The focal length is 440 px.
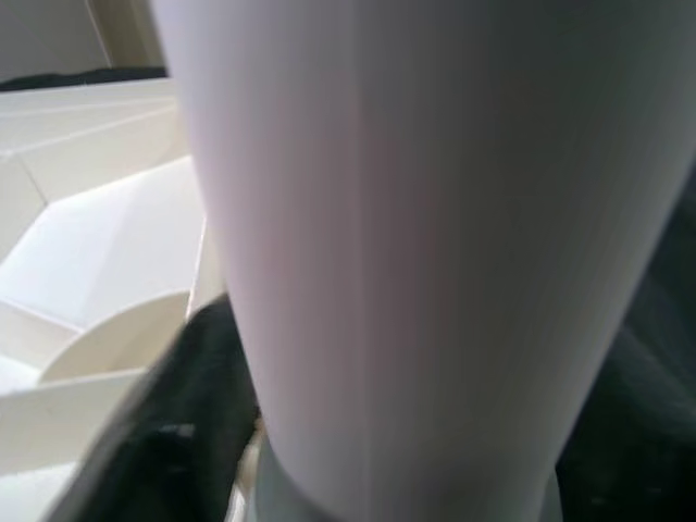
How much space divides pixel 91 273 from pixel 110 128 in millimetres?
117

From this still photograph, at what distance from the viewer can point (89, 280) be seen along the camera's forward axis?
0.164 m

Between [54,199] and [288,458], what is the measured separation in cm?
22.6

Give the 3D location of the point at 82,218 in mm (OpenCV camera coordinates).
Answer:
(-128, -18, 210)

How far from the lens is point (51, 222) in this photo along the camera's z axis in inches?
8.27

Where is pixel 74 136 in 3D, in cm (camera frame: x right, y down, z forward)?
(-15.1, -6.6, 24.1)

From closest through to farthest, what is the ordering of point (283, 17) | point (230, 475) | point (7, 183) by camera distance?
point (283, 17) → point (230, 475) → point (7, 183)

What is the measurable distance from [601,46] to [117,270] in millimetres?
173

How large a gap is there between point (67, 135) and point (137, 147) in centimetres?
4.4

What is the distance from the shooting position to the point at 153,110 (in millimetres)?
264

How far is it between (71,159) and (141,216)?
2.56 inches

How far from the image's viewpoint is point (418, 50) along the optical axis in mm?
38

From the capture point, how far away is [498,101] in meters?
0.039

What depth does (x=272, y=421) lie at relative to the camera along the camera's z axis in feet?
0.202

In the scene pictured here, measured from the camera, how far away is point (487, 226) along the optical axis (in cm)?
4.4

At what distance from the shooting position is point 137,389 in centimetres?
6.1

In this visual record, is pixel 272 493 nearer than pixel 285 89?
No

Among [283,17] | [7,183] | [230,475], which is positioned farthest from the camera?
[7,183]

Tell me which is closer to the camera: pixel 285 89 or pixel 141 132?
pixel 285 89

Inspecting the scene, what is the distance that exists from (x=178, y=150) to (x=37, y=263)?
0.335 ft

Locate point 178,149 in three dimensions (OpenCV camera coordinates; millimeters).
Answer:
(-97, -61, 252)

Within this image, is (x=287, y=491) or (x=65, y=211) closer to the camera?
(x=287, y=491)

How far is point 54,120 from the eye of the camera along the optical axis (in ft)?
0.848
